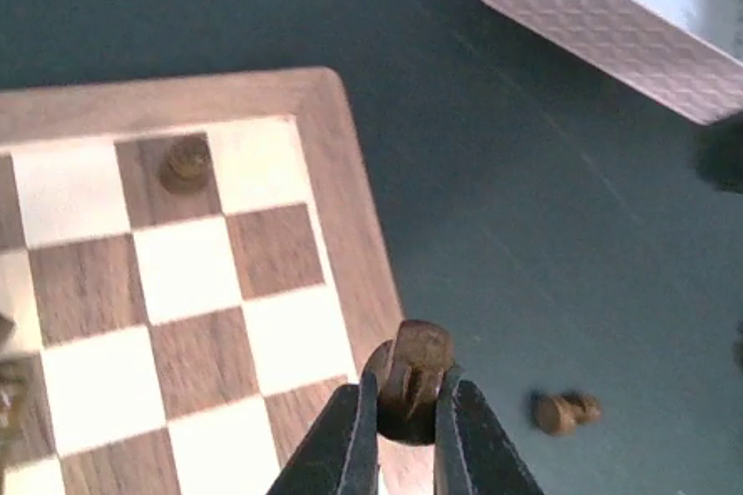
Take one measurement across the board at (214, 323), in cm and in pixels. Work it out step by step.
Physical size ≈ 12.3 cm
Edge pixels: (5, 346), (396, 304)
Apparent size = √((396 - 5)² + (346 - 304)²) = 393 px
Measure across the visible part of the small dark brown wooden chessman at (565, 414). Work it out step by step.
Physical size ≈ 2.9 cm
Edge pixels: (534, 414), (599, 414)
Apparent size = 599 - 534 = 65 px
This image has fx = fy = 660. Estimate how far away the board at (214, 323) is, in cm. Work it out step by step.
Distance = focal length × physical size / apparent size = 660 × 12.3 / 393 = 20.7 cm
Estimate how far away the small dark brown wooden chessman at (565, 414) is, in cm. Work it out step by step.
Distance = focal length × physical size / apparent size = 660 × 2.9 / 65 = 29.4 cm
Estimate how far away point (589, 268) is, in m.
0.309
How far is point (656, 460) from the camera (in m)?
0.295
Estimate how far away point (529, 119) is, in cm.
31.9
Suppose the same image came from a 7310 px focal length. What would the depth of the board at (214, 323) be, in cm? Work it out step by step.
Distance = focal length × physical size / apparent size = 7310 × 12.3 / 393 = 228.8 cm
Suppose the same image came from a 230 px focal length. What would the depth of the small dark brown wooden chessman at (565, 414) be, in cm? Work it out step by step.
Distance = focal length × physical size / apparent size = 230 × 2.9 / 65 = 10.3 cm
